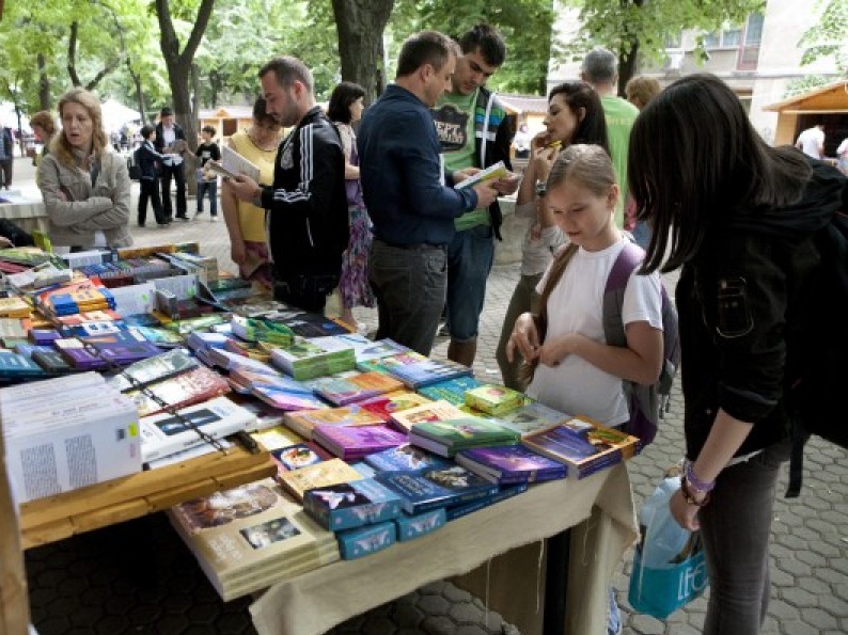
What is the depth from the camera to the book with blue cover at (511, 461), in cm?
172.9
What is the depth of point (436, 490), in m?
1.64
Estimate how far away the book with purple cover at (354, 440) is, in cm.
185.1
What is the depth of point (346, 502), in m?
1.51
